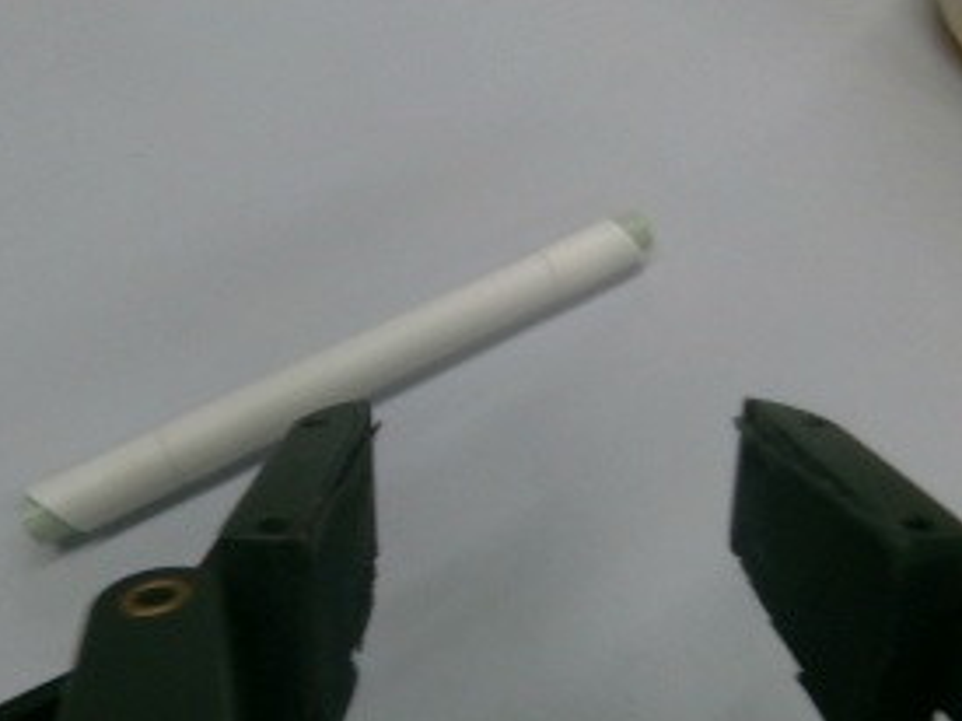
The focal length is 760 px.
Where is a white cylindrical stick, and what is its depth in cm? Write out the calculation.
Location: (337, 376)
Opposite edges: (29, 525), (649, 234)
Span in the image = sqrt((649 - 29)**2 + (525 - 234)**2) = 685 px
Physical span ~ 14.7 cm
Distance = focal length * physical span / span in the image = 760 * 14.7 / 685 = 16.3 cm
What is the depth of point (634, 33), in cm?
22.5
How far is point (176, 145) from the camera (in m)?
0.20
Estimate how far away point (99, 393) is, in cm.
16.8
